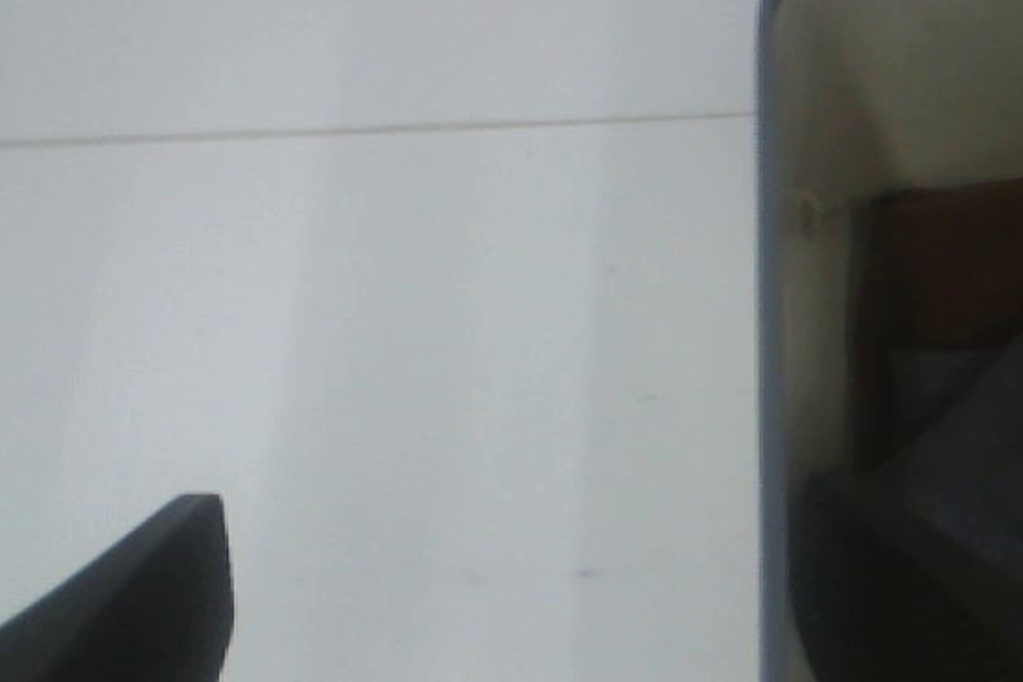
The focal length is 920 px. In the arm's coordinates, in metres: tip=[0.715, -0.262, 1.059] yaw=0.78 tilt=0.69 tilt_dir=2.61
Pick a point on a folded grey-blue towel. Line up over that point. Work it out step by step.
Folded grey-blue towel: pixel (996, 434)
Where the gripper would land: (628, 584)
Gap right in the image ≈ 0.146 m
Gap up in the image ≈ 0.057 m
Image right, in the arm's axes = (cos(yaw), sin(yaw)) = (cos(0.78), sin(0.78)) = (0.711, 0.703)
Image up, in the arm's axes = (-sin(yaw), cos(yaw)) = (-0.703, 0.711)
Move = gap right * image right + gap up * image up = 0.146 * (0.711, 0.703) + 0.057 * (-0.703, 0.711) = (0.064, 0.143) m
New position = tip + move = (0.715, -0.262) + (0.064, 0.143) = (0.779, -0.119) m
Distance to move = sqrt(0.064^2 + 0.143^2) = 0.157 m
Lined up already (within 0.02 m)? 0.157 >= 0.02, so no
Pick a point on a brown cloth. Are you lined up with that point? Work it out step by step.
Brown cloth: pixel (977, 258)
Where the gripper would land: (628, 584)
Gap right in the image ≈ 0.153 m
Gap up in the image ≈ 0.132 m
Image right, in the arm's axes = (cos(yaw), sin(yaw)) = (cos(0.78), sin(0.78)) = (0.711, 0.703)
Image up, in the arm's axes = (-sin(yaw), cos(yaw)) = (-0.703, 0.711)
Move = gap right * image right + gap up * image up = 0.153 * (0.711, 0.703) + 0.132 * (-0.703, 0.711) = (0.016, 0.201) m
New position = tip + move = (0.715, -0.262) + (0.016, 0.201) = (0.731, -0.061) m
Distance to move = sqrt(0.016^2 + 0.201^2) = 0.202 m
Lined up (within 0.02 m)? 0.202 >= 0.02, so no
